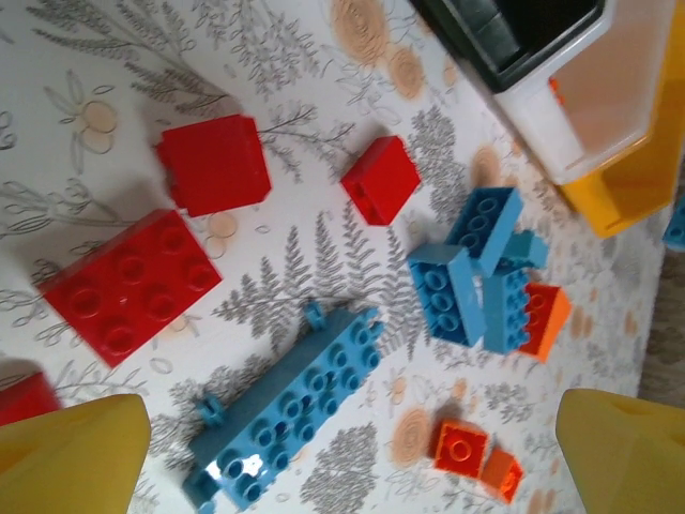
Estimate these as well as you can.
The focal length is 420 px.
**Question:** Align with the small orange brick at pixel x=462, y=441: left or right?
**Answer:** right

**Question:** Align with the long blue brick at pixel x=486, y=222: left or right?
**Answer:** right

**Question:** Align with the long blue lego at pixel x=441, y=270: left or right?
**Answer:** right

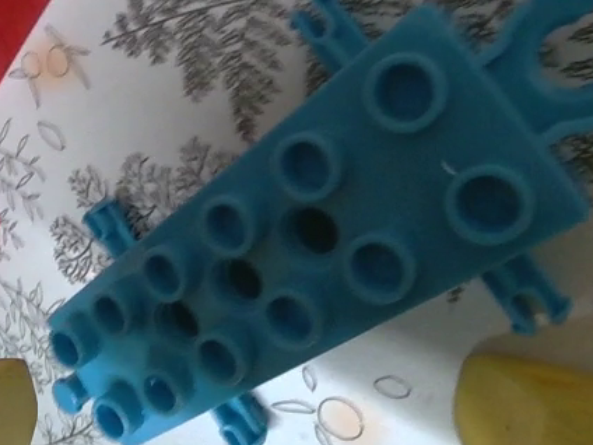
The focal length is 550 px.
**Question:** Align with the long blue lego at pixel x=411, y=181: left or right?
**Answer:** right

